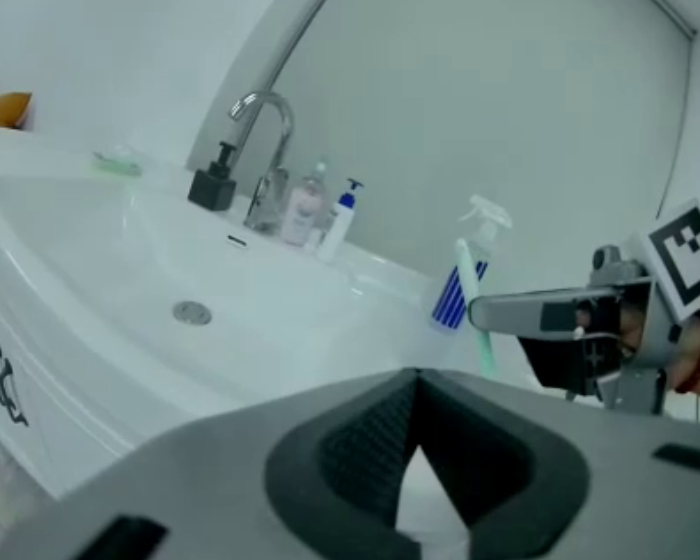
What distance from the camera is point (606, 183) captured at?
0.65 metres

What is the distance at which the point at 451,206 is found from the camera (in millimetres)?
745

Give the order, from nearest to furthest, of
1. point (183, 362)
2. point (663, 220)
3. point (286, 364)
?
point (663, 220) < point (183, 362) < point (286, 364)

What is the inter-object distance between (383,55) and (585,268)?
1.03m

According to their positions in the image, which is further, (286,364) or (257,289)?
(257,289)

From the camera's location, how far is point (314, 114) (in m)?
0.72

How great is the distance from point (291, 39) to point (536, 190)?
931 millimetres

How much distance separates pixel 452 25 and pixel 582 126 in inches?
22.90

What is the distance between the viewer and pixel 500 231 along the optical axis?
0.42m

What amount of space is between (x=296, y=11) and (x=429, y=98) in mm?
493

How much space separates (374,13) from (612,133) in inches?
38.24

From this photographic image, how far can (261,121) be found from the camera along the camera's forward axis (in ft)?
2.40

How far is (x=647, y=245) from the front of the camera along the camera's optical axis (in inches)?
3.79

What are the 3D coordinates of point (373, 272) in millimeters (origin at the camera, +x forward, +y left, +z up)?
(595, -50, 17)

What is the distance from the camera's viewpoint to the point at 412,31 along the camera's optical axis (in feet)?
2.00

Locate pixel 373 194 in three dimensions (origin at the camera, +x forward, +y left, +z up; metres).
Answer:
(0.761, -0.062, 0.252)

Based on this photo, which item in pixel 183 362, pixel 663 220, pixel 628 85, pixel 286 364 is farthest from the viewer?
pixel 628 85

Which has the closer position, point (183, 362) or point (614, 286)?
point (614, 286)

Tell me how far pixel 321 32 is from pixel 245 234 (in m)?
0.69

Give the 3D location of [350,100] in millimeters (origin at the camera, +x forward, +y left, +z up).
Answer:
(695, 23, 526)

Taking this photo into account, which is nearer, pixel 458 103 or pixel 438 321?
pixel 438 321

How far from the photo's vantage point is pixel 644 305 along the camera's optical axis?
0.337ft

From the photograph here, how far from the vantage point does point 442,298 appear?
1.505ft
